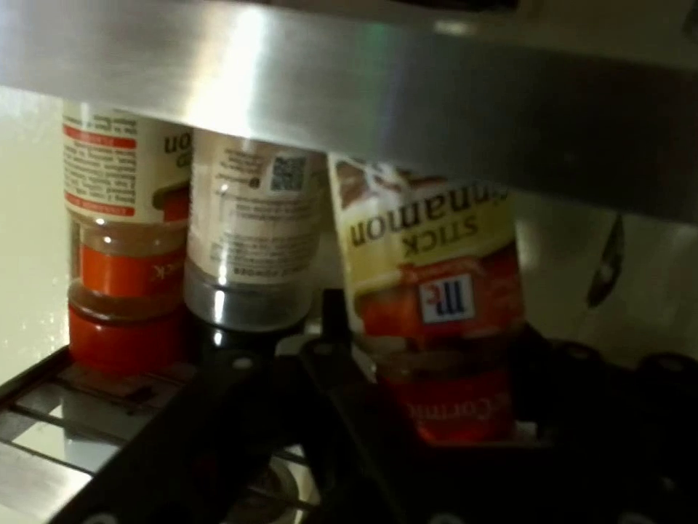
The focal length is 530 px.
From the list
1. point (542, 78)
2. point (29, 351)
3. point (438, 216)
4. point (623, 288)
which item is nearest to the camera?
point (542, 78)

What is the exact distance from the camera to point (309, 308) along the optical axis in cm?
17.8

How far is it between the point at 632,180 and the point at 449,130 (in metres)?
0.031

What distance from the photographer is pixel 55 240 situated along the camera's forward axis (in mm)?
210

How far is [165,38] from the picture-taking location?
0.102m

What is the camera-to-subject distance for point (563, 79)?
91 mm

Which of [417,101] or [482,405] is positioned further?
[482,405]

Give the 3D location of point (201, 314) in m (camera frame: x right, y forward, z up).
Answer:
(-0.047, 0.167, -0.017)

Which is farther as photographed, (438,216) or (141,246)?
(141,246)

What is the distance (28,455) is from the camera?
150 mm

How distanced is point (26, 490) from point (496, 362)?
141 millimetres

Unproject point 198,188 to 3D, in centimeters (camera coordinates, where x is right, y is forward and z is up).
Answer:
(-4.3, 15.0, 2.1)

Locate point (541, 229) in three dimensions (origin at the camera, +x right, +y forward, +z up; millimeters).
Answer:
(60, 173, 10)

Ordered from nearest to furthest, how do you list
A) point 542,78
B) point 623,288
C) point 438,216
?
point 542,78 → point 438,216 → point 623,288

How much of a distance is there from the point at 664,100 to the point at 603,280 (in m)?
0.089

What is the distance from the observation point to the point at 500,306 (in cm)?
13.4

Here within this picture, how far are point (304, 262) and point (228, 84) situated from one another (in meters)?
0.070

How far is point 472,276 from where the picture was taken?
13.0 cm

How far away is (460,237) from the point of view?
127 millimetres

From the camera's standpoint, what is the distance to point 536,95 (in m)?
0.092

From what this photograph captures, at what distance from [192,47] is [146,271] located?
0.090 m

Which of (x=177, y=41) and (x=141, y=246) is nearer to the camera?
(x=177, y=41)

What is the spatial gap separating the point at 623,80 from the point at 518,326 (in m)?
0.067
